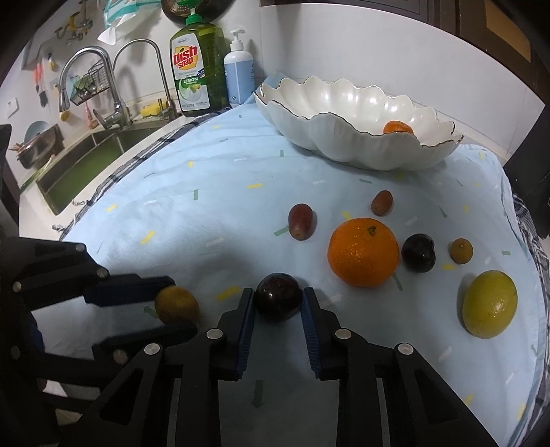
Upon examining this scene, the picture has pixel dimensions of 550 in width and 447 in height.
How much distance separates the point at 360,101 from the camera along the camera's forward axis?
314mm

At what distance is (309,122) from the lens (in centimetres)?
16.7

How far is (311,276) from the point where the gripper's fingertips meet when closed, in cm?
2.5

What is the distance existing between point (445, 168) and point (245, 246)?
0.305m

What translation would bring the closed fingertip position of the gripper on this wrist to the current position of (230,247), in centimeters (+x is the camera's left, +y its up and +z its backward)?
(3.6, 2.8, -2.6)

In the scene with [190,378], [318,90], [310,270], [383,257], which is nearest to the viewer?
[190,378]

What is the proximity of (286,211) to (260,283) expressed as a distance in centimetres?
7.7

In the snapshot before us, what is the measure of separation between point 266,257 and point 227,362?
0.089m

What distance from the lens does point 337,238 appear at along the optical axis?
12.8 cm

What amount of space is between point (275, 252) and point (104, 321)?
5.71 inches

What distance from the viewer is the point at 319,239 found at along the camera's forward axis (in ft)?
0.515

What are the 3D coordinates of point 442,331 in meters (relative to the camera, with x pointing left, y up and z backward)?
(-0.113, -0.065, -0.102)

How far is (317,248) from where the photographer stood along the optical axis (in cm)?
15.2

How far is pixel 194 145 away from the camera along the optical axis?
0.268m

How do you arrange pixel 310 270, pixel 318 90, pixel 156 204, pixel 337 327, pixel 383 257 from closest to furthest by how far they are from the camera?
pixel 337 327, pixel 383 257, pixel 310 270, pixel 156 204, pixel 318 90

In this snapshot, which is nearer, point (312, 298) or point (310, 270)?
point (312, 298)

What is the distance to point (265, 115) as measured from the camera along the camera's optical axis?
0.229 m

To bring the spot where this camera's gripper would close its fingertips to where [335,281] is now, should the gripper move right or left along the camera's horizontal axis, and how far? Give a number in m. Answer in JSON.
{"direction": "right", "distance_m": 0.037}

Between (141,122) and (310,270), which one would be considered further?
(141,122)

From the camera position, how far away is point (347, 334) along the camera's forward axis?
0.078 meters

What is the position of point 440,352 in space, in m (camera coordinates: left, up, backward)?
(-0.108, -0.077, -0.093)

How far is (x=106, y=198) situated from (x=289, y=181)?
0.764 feet

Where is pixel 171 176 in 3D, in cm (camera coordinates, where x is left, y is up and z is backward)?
(12.6, 7.1, -22.2)

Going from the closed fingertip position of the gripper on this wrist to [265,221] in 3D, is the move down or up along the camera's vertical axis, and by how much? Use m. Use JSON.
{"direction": "up", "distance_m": 0.048}

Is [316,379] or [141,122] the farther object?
[141,122]

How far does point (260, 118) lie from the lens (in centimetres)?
33.2

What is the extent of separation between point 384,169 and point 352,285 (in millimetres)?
134
